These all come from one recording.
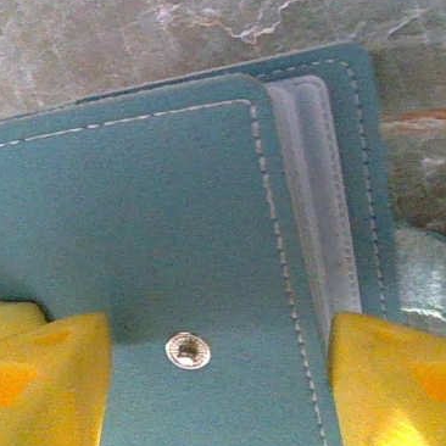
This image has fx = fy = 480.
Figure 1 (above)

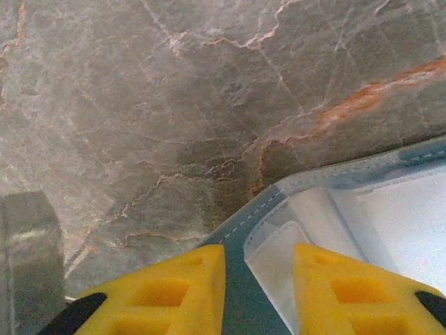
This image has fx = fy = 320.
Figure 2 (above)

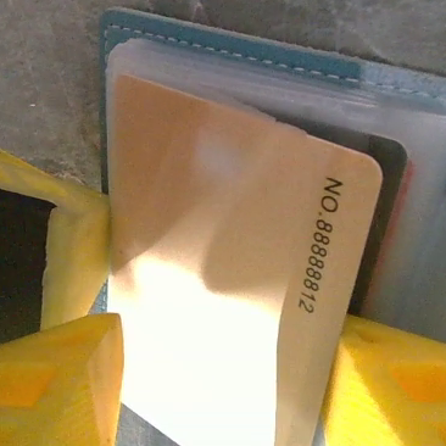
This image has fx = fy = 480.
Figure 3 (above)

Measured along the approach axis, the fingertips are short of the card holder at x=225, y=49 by two centimetres.
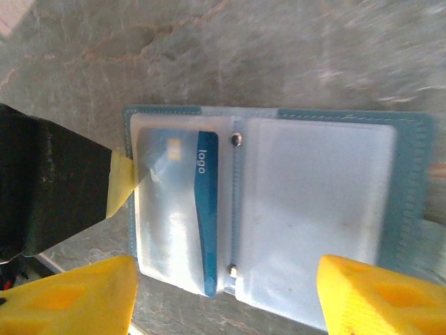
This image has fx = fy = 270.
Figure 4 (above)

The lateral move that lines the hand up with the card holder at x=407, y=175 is seven centimetres to the right.
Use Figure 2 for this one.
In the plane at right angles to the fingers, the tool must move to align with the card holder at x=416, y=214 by five centimetres to the right and one centimetre up.
